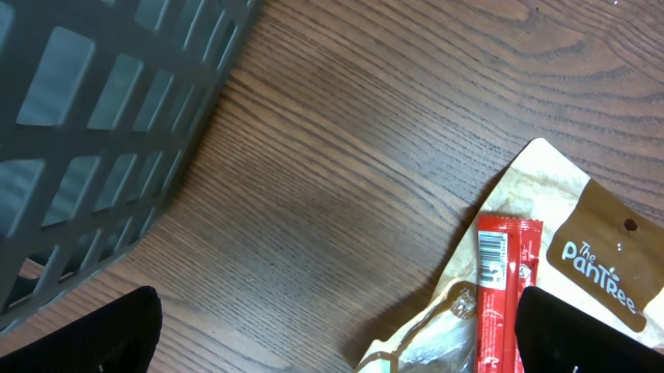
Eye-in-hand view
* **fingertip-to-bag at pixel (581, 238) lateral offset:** 15.0 cm right
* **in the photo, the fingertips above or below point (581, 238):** below
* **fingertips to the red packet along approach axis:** 7.6 cm
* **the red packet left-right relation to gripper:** right
